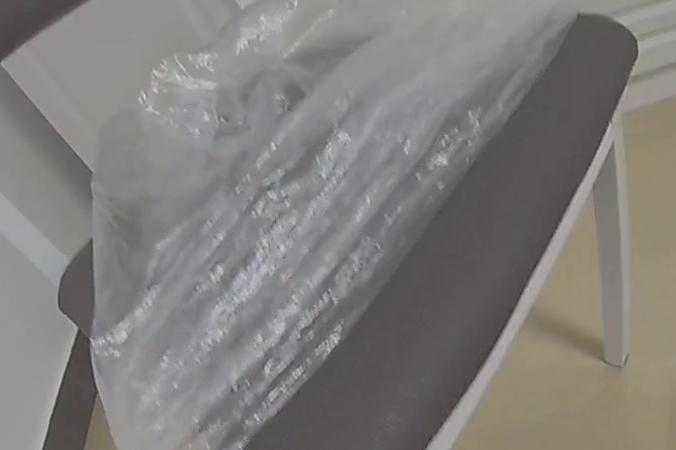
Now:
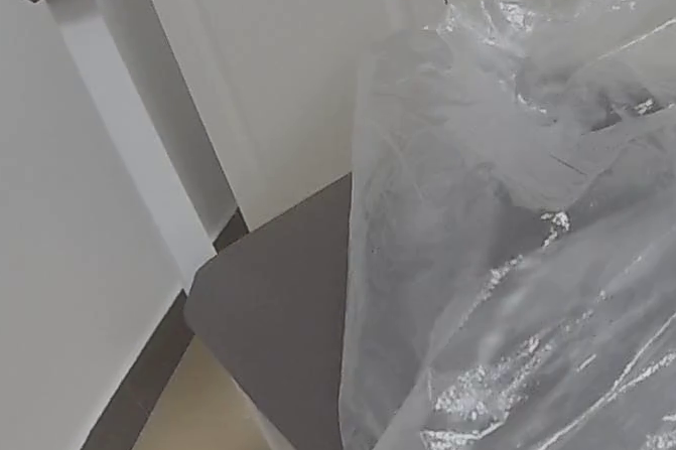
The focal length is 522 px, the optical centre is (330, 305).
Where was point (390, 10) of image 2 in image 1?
[186, 10]
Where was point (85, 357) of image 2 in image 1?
[28, 362]
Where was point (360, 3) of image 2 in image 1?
[160, 11]
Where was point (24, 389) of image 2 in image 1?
out of view
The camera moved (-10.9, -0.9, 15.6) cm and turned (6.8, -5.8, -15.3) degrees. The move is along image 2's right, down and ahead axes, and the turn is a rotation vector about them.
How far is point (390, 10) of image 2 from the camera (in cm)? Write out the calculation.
In image 1: (186, 10)
Lens distortion: too large to triangulate
Depth by eye ≈ 62.4 cm
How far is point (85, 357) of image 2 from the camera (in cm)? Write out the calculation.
In image 1: (28, 362)
Lens distortion: too large to triangulate
Depth by eye ≈ 77.5 cm
